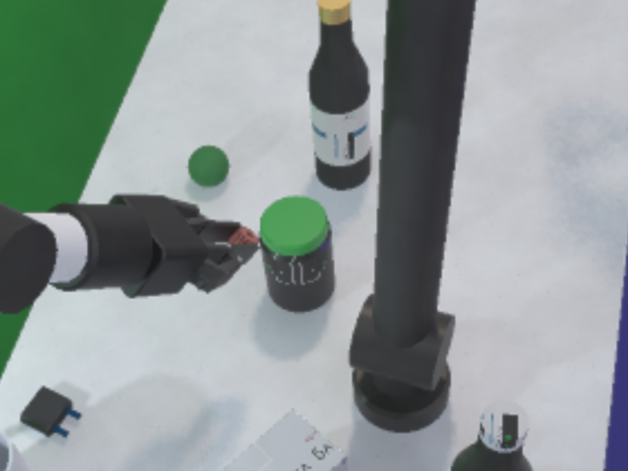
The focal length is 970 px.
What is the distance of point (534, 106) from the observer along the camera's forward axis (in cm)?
114.2

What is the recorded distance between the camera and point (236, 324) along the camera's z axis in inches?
39.00

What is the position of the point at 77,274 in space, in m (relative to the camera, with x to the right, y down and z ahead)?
(-0.161, 0.026, 0.652)

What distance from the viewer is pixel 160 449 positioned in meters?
0.908

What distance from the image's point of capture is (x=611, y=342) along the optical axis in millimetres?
952

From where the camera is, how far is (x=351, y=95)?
0.981m

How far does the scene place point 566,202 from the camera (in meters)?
1.056

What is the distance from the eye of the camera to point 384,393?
891 mm

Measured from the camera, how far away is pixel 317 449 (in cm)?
82.4

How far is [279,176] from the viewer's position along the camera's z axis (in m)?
1.108
